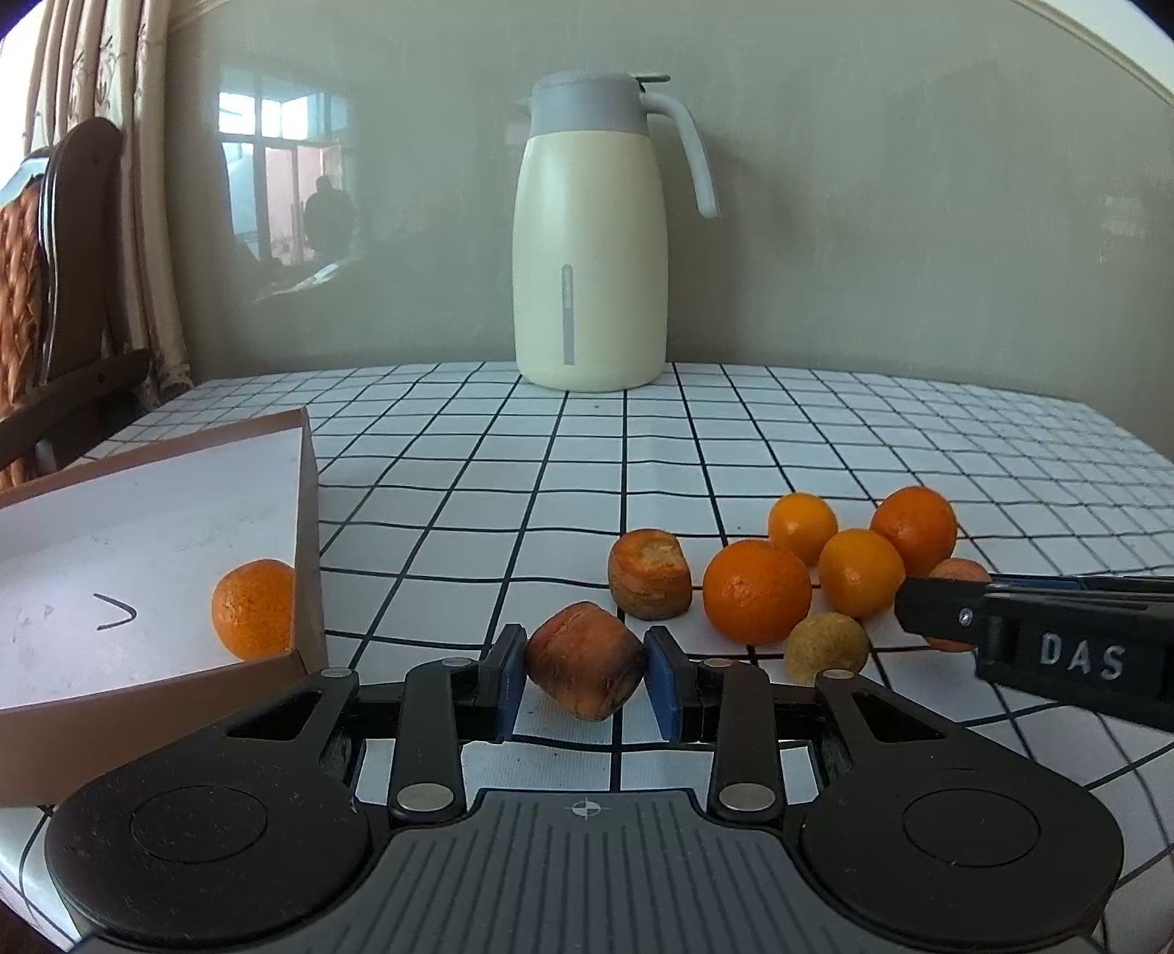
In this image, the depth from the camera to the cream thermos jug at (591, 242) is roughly 38.4cm.
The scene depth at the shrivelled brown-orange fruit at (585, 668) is 13.2cm.
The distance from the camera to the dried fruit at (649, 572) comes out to 19.6cm.
